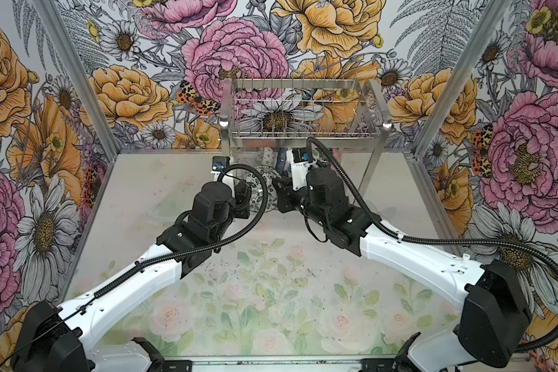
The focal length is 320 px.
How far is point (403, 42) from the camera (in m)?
0.951
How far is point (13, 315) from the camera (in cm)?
74.6
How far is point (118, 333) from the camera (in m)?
0.820
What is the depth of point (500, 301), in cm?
47.8
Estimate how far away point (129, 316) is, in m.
0.837
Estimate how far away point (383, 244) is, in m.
0.543
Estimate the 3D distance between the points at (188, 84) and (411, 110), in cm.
78.9
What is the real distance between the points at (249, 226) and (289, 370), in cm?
44.9
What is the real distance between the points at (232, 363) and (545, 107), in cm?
95.9
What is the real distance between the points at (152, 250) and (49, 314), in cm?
16.4
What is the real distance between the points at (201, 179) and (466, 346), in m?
0.867
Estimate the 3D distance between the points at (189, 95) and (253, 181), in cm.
44.6
